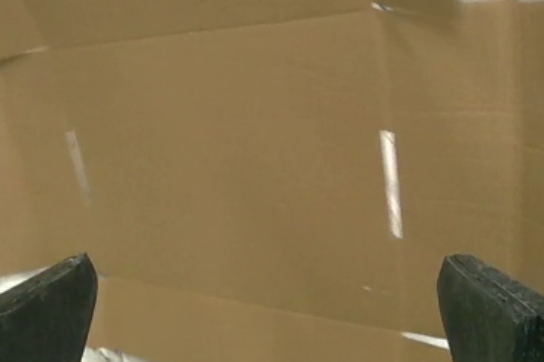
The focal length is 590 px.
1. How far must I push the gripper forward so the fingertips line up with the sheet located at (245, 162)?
143 mm
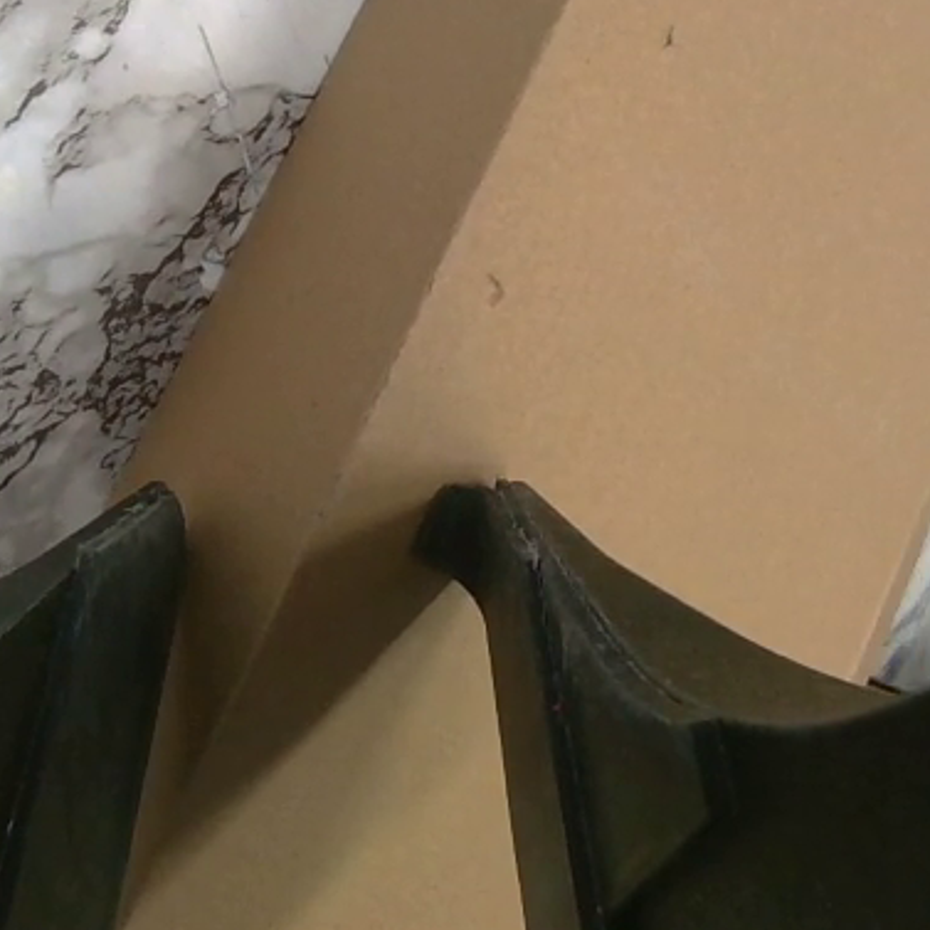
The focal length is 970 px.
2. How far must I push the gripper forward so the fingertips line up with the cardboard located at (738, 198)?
56 mm
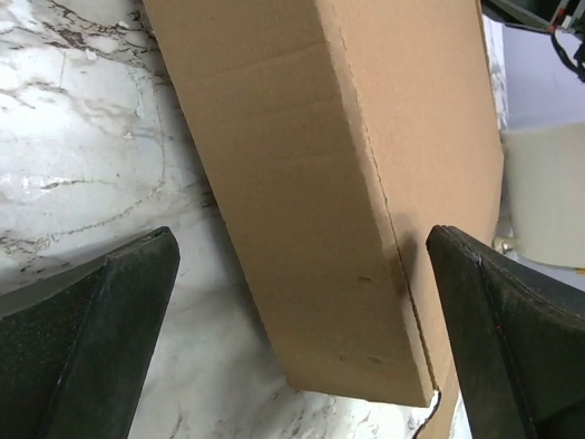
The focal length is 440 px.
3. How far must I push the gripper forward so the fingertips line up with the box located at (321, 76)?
15 mm
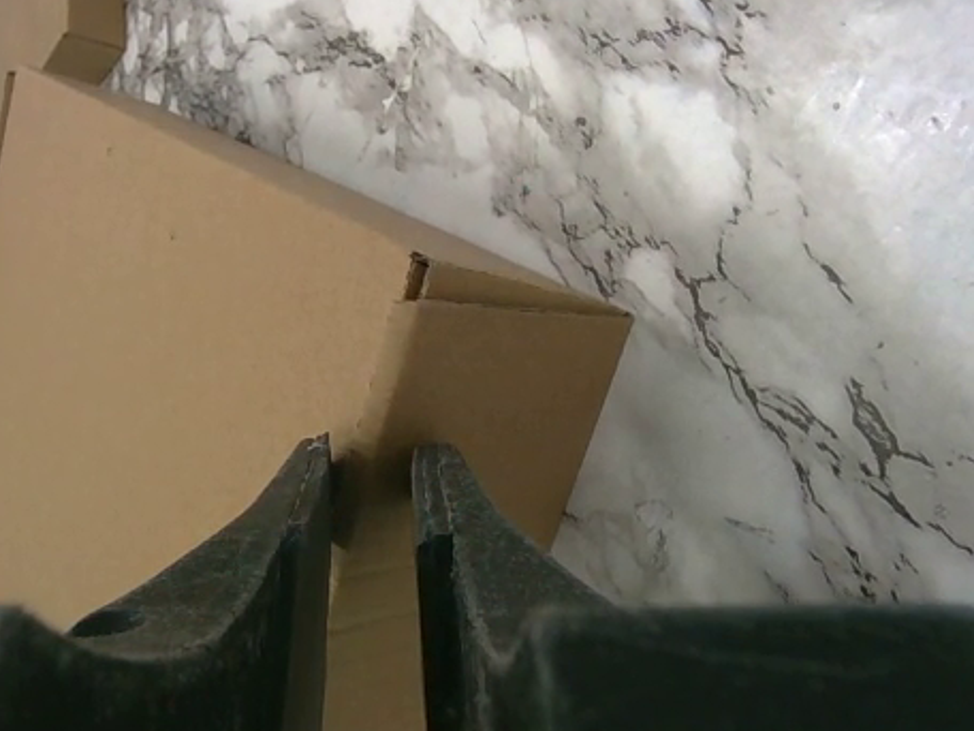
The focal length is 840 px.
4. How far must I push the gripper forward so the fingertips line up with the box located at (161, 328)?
56 mm
